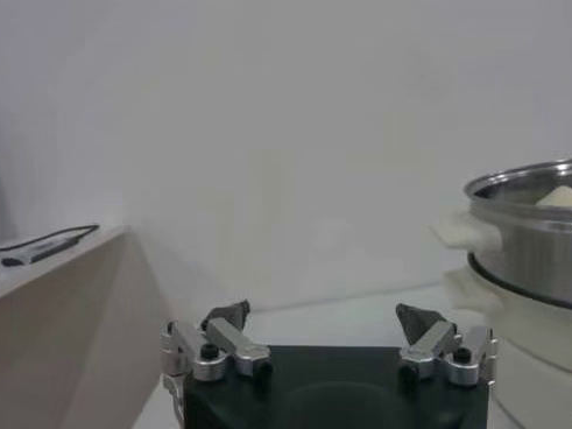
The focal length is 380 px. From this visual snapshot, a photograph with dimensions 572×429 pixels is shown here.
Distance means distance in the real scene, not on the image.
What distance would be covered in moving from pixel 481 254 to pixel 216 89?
19.00 inches

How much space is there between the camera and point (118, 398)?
774 millimetres

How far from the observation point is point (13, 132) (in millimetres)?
679

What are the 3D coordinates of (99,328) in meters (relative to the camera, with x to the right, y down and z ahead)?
(-0.351, 0.214, 0.743)

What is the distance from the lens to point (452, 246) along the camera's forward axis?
1.058ft

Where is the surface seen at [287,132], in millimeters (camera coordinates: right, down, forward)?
(3, -137, 645)

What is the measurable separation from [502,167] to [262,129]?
0.41 metres

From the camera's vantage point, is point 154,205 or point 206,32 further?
point 154,205

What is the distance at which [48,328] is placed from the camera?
0.75 meters

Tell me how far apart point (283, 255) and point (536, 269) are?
454mm

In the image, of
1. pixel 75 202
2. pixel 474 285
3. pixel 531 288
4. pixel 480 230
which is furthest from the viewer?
pixel 75 202

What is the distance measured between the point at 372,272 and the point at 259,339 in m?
0.23

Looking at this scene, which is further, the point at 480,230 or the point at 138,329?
the point at 138,329

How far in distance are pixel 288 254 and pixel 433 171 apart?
0.29m

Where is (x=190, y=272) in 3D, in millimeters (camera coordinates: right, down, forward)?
(-172, 105, 707)

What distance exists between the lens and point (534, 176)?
0.43 metres

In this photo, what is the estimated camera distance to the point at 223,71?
633 mm

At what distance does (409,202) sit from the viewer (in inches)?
25.71

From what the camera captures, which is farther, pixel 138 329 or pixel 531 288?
pixel 138 329

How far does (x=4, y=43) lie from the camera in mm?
652

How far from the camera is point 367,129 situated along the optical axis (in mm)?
634

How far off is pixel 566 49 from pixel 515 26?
0.306ft

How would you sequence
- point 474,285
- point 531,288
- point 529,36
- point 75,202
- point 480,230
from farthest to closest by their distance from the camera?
point 75,202
point 529,36
point 474,285
point 480,230
point 531,288
